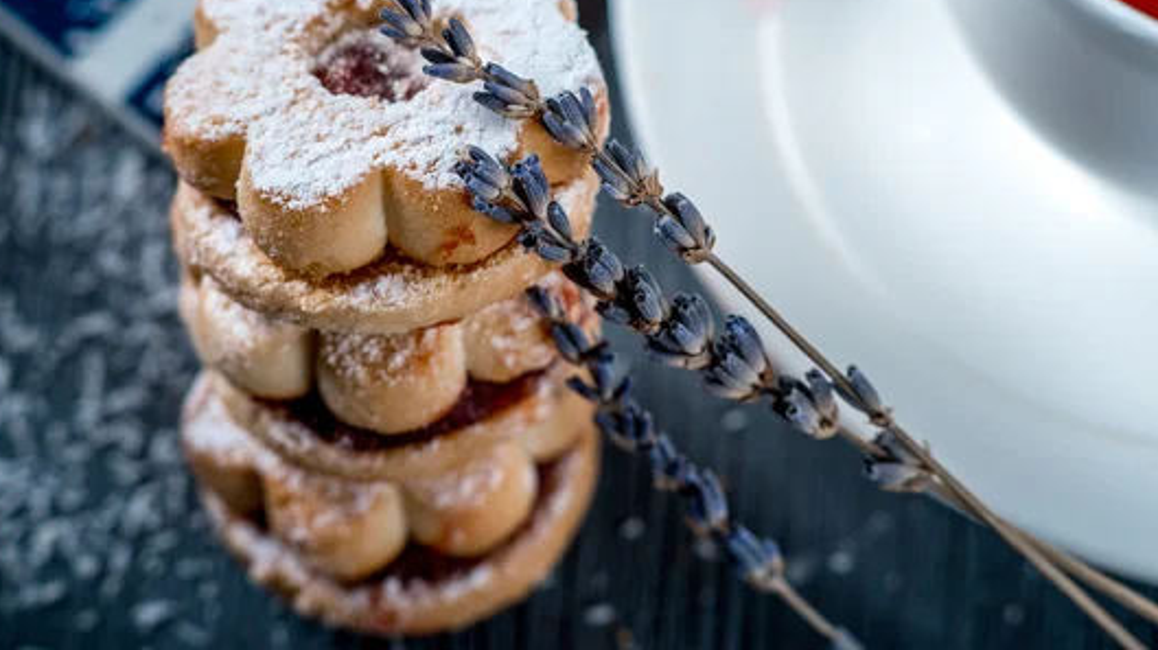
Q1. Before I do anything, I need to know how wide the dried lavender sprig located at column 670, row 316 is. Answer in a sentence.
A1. A grasp on the dried lavender sprig located at column 670, row 316 requires a jaw opening of about 0.8 centimetres.

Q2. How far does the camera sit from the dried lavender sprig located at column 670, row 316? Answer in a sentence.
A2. The camera is separated from the dried lavender sprig located at column 670, row 316 by 27.7 centimetres.

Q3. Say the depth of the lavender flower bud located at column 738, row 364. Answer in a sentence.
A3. The lavender flower bud located at column 738, row 364 has a depth from the camera of 27.7 centimetres.

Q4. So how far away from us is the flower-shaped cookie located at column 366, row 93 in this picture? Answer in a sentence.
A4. The distance from the camera to the flower-shaped cookie located at column 366, row 93 is 28.6 centimetres.

